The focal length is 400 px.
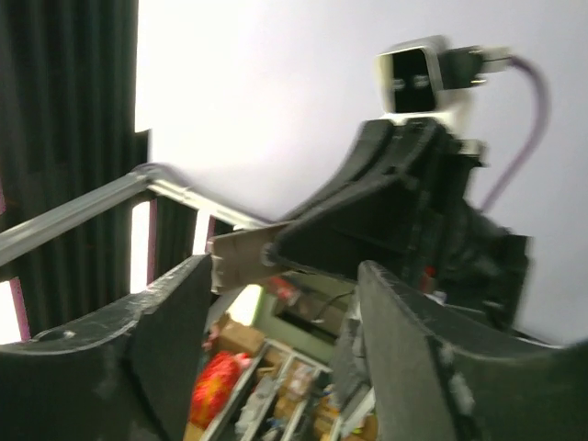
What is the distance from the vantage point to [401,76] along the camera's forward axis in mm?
255

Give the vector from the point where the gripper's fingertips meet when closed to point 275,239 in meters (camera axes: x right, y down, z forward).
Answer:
(-0.004, -0.009, 0.023)

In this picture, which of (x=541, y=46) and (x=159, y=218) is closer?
(x=541, y=46)

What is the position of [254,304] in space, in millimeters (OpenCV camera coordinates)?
(-439, 941, 4450)

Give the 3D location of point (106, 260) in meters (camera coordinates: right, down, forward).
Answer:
(-1.309, 0.278, 2.747)

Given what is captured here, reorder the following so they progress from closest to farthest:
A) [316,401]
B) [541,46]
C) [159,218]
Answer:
[541,46]
[159,218]
[316,401]

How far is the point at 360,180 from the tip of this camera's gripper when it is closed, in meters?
0.093

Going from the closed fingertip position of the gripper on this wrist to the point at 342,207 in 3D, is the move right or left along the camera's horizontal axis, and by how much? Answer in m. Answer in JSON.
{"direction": "right", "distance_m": 0.027}

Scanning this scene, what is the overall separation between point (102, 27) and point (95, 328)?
2.372 m

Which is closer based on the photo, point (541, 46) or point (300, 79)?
point (541, 46)

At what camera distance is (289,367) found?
157.10 inches

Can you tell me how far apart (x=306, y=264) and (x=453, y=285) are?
186 millimetres

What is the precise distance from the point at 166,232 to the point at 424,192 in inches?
130.83

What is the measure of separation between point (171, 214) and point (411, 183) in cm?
327.8

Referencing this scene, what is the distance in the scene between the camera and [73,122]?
2.035 metres

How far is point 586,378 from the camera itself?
38 millimetres

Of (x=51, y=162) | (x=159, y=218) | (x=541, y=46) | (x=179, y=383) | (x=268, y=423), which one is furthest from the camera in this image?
(x=268, y=423)

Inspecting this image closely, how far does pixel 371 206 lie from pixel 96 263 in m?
2.838

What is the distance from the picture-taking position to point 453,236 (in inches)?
8.93

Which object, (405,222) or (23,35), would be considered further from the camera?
(23,35)

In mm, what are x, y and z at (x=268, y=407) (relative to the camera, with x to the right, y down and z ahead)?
(-233, 1719, 3633)

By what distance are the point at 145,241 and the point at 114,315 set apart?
3161 millimetres

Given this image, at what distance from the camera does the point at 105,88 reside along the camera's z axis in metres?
2.145

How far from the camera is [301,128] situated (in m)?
0.683

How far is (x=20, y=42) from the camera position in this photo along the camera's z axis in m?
1.678

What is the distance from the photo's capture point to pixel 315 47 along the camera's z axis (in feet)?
2.014

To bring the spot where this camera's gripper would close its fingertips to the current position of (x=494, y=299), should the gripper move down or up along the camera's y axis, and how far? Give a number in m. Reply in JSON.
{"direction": "down", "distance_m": 0.045}
